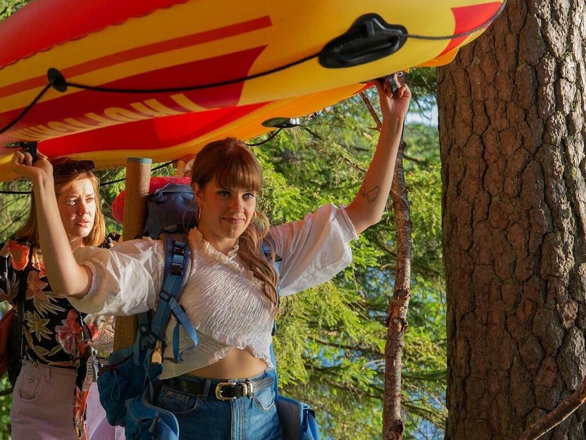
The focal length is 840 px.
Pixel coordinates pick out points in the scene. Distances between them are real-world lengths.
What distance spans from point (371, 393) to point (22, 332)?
3622 mm

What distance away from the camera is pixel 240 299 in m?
1.90

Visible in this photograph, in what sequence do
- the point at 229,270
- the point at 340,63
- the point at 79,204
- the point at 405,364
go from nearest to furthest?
the point at 340,63 → the point at 229,270 → the point at 79,204 → the point at 405,364

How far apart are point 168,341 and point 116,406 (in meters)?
0.23

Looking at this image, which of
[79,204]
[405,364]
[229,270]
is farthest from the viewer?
[405,364]

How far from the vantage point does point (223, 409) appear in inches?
73.6

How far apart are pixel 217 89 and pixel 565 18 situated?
1.42 m

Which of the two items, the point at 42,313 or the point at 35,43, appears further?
the point at 42,313

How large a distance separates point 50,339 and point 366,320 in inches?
128

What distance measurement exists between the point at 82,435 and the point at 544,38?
70.4 inches

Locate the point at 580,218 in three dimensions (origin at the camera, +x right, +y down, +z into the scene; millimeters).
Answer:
(851, -4, 2535)

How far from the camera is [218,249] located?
1.95 m

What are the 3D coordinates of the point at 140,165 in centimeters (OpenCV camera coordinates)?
(-40, -14, 218)

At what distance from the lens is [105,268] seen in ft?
5.69

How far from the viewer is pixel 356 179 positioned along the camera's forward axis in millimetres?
5490

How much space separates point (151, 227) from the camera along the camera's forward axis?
2067mm

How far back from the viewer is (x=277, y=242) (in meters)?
2.04

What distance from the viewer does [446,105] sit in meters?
2.72

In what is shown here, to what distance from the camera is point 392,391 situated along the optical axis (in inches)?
94.1

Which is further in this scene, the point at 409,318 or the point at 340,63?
the point at 409,318

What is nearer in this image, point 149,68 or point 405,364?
point 149,68

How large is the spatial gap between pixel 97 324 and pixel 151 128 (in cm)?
65

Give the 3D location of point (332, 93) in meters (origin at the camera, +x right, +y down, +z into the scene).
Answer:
(0.10, -0.31, 2.05)
